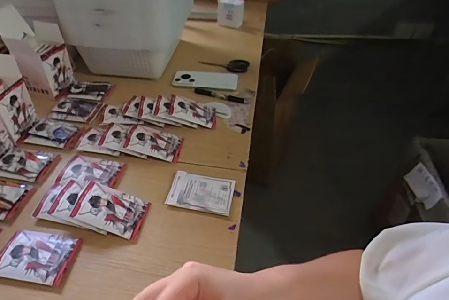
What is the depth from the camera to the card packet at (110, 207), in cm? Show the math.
Edges: (78, 197), (143, 222)
True size across the view ~ 10.5 cm
Size in the image = sqrt((143 - 78)**2 + (222 - 197)**2) = 70 px
Focal length ~ 320 px
Depth = focal length * true size / size in the image = 320 * 10.5 / 70 = 48.0 cm
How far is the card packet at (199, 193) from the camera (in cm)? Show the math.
Edges: (170, 187), (232, 199)
True size across the view ~ 10.4 cm
Size in the image = sqrt((232 - 170)**2 + (199 - 187)**2) = 63 px
Depth = focal length * true size / size in the image = 320 * 10.4 / 63 = 52.8 cm
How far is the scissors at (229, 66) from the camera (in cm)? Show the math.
Edges: (199, 62), (249, 62)
True size across the view ~ 13.6 cm
Size in the image = 249 - 199 = 50 px
Depth = focal length * true size / size in the image = 320 * 13.6 / 50 = 87.0 cm
